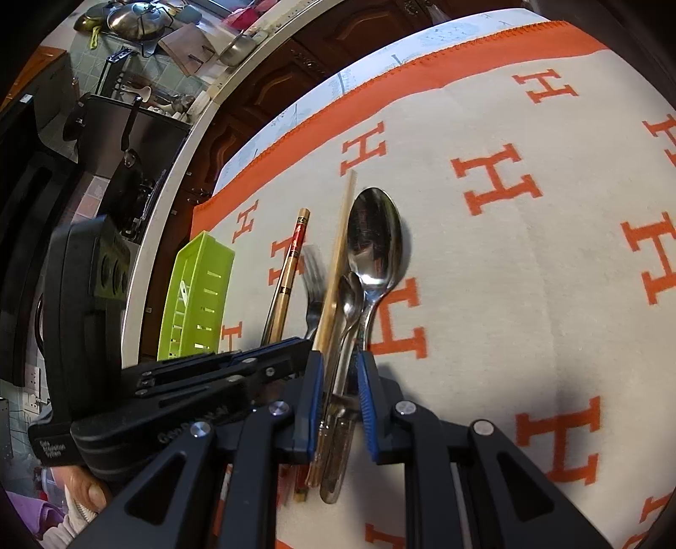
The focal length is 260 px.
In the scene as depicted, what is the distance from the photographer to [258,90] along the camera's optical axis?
2.055 feet

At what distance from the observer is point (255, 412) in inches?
2.97

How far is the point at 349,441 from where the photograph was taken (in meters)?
0.134

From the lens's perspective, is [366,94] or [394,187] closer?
[394,187]

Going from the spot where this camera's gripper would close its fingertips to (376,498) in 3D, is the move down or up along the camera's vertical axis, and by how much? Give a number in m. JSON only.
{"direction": "down", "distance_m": 0.084}

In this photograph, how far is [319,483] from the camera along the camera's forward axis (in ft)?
0.431

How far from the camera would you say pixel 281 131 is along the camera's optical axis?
341 mm

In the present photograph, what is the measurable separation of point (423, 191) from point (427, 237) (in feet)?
0.110

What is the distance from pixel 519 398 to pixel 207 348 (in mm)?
278

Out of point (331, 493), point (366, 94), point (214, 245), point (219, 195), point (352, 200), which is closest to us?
point (331, 493)

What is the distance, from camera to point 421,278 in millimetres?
138

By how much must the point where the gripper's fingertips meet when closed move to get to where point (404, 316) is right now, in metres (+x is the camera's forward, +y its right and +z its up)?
(0.009, 0.035, 0.023)

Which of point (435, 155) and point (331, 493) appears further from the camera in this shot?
point (435, 155)

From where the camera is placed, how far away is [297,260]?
8.21 inches

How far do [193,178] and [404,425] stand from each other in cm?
71.9

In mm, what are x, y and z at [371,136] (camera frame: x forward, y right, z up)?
(195, 28, 134)

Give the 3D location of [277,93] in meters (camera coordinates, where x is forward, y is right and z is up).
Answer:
(0.650, -0.202, 0.649)

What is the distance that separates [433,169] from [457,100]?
0.077 meters

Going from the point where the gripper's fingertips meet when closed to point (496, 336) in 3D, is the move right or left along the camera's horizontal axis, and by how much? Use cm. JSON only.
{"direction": "right", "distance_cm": 7.3}

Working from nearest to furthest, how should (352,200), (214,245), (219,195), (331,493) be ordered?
(331,493) → (352,200) → (214,245) → (219,195)

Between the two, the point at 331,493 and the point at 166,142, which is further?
the point at 166,142

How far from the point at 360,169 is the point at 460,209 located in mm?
94

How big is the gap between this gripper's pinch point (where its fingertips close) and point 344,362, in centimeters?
1.7

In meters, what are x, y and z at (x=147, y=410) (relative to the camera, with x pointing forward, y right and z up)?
(0.061, -0.063, -0.039)

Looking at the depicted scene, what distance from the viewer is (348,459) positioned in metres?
0.133

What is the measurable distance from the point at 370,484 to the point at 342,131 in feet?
0.959

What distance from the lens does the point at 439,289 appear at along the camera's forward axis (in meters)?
0.129
